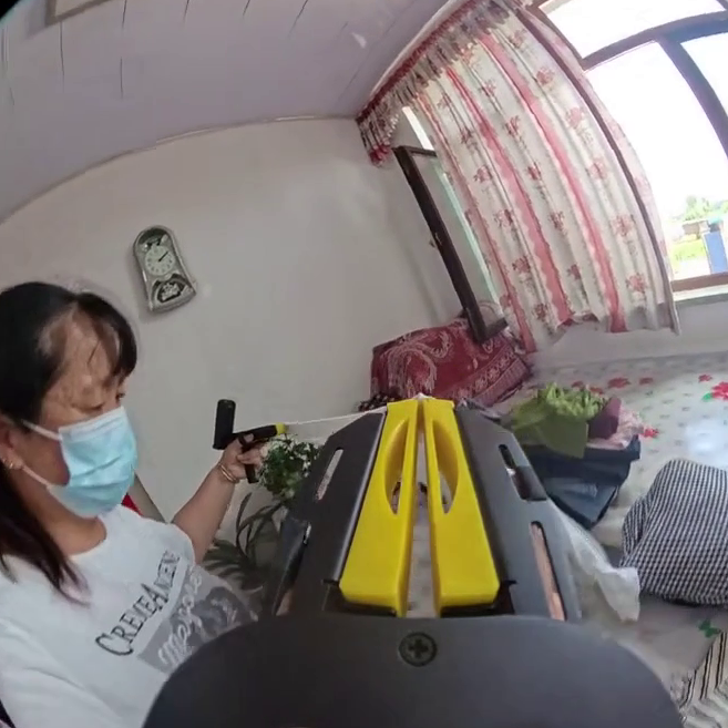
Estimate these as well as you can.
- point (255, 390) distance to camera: 186 centimetres
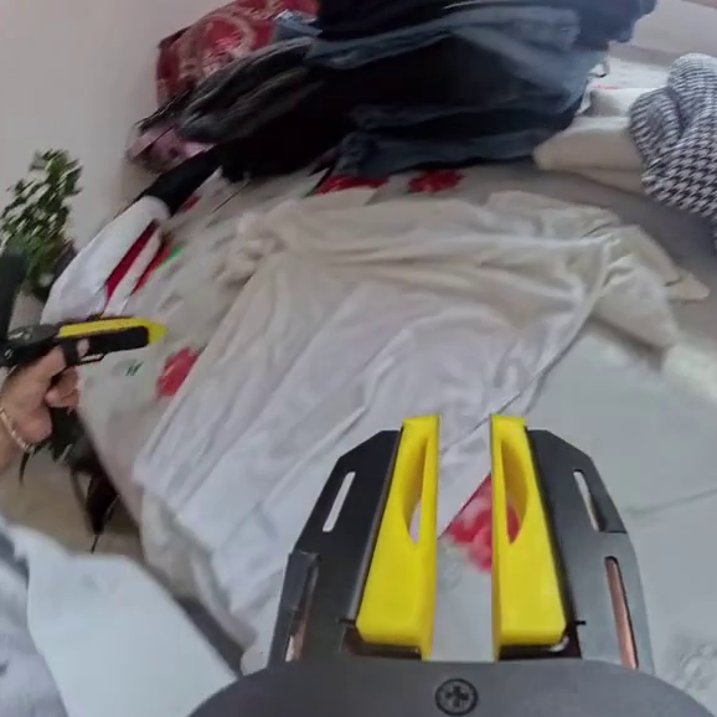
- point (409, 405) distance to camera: 27 centimetres
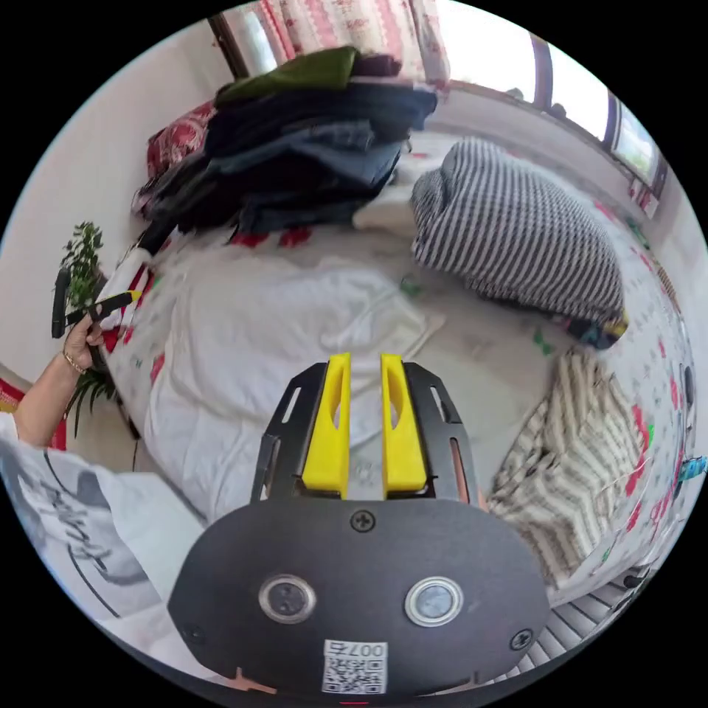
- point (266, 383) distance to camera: 29 centimetres
